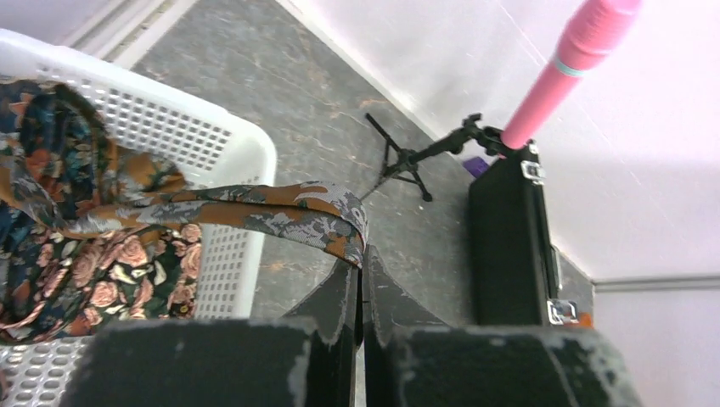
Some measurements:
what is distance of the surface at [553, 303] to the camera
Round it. Estimated at 45 centimetres.
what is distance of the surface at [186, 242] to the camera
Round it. Estimated at 40 centimetres.
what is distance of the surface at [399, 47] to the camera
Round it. Estimated at 61 centimetres.
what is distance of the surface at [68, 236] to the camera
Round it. Estimated at 32 centimetres.
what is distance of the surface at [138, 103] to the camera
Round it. Estimated at 34 centimetres.
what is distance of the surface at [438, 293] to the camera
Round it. Estimated at 64 centimetres.
